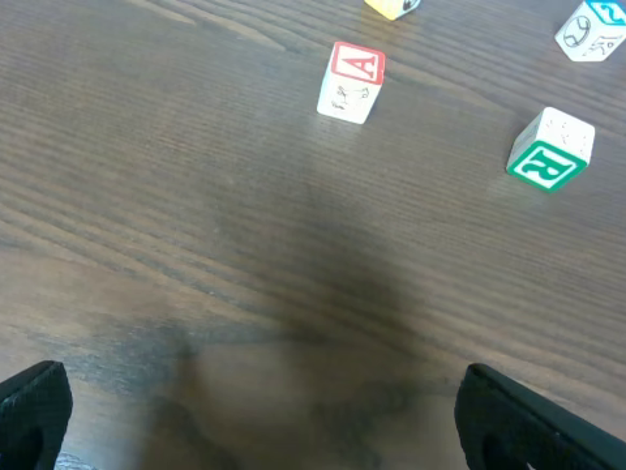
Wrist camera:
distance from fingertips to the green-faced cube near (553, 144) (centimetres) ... 22.2
